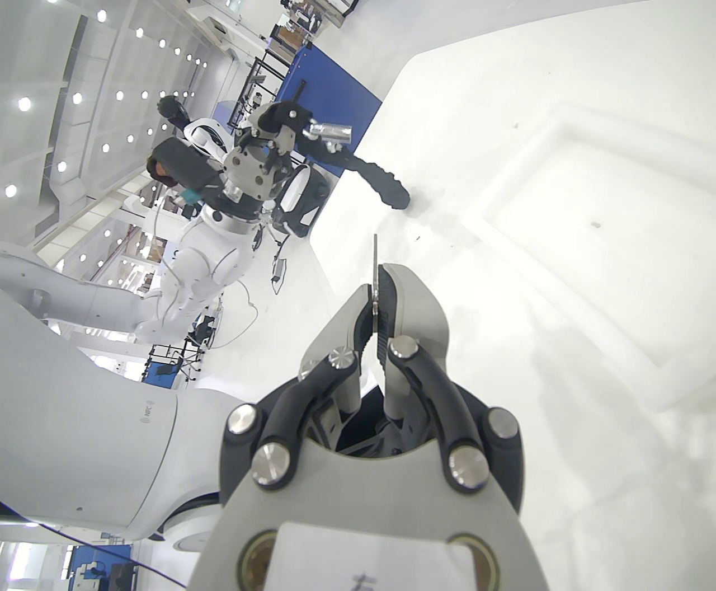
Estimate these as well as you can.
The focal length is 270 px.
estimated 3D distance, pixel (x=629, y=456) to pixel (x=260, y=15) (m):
7.443
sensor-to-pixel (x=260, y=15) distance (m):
4.835
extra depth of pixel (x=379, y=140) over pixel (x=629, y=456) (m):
0.504
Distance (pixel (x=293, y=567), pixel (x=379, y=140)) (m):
0.768
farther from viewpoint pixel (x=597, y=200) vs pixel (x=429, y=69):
pixel (x=429, y=69)
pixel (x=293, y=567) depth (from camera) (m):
0.043
